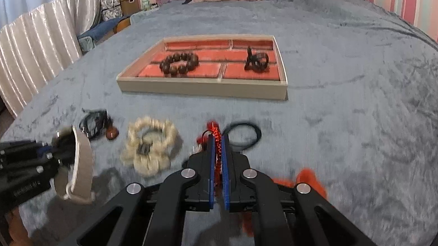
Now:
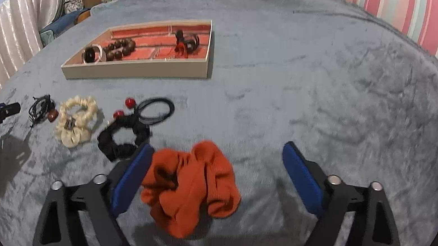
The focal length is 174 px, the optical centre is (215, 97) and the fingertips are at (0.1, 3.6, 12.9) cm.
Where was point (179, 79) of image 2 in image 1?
[257, 100]
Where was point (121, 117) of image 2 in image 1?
[209, 143]
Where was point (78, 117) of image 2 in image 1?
[154, 142]
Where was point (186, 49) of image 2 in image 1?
[257, 68]
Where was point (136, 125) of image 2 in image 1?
[229, 152]
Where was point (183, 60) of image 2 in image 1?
[260, 81]
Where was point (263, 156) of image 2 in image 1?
[345, 178]
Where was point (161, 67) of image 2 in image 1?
[239, 88]
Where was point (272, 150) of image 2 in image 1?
[351, 172]
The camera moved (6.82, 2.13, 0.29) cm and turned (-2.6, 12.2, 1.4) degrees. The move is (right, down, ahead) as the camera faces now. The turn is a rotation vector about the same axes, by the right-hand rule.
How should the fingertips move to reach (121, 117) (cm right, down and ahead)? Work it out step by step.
Match in image 1: (209, 143)
Lens distortion: too large to triangulate
Depth by eye ≈ 19.1 cm
Right of the camera ≈ -11.6 cm
Down from the camera ≈ 2.5 cm
From the fingertips = (right, down, depth) - fingertips = (-11.6, 2.5, 19.1) - (0.1, 3.6, 12.9) = (-11.7, -1.1, 6.2) cm
Would closing now pinch that exact spot? no
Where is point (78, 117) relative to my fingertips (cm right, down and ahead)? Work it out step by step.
Match in image 1: (154, 142)
Lens distortion: too large to triangulate
Depth by eye ≈ 16.9 cm
Right of the camera ≈ -17.5 cm
Down from the camera ≈ 2.6 cm
From the fingertips = (right, down, depth) - fingertips = (-17.5, 2.6, 16.9) - (0.1, 3.6, 12.9) = (-17.6, -1.0, 4.0) cm
Would closing now pinch that exact spot? no
